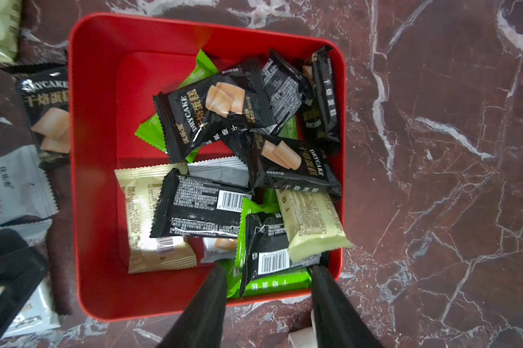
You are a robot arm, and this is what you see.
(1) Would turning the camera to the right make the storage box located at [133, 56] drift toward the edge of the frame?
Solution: Yes.
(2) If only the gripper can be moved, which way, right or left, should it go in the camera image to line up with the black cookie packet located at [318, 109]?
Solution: Right.
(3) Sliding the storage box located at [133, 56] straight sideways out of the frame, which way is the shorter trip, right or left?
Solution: Left.
